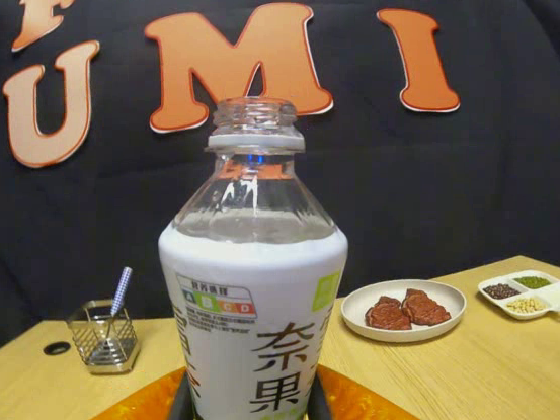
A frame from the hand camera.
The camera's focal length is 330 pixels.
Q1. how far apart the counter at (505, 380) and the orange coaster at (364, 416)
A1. About 25.2cm.

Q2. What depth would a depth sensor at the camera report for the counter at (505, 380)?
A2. 22.0cm, roughly.

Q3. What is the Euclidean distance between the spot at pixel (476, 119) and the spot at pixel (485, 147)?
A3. I'd say 6.9cm.

